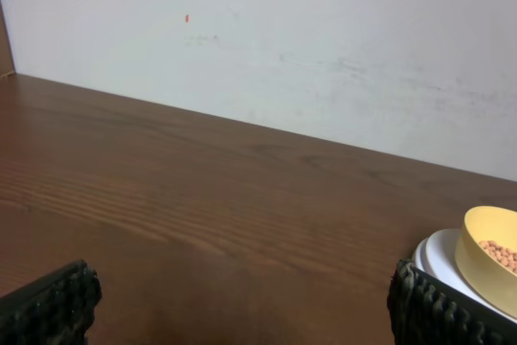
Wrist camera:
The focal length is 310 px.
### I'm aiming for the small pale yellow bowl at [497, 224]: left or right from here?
Right.

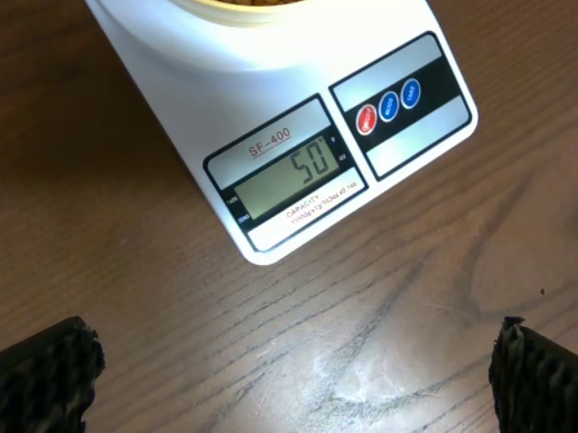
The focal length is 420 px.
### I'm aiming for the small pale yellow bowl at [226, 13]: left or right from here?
Left.

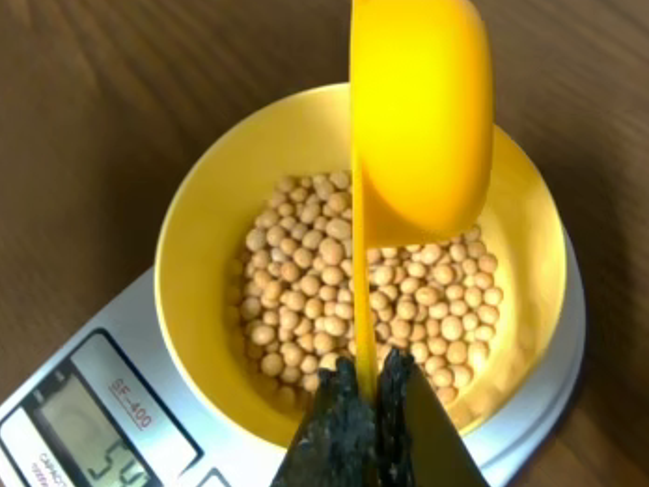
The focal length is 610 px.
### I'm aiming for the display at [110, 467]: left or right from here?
Left.

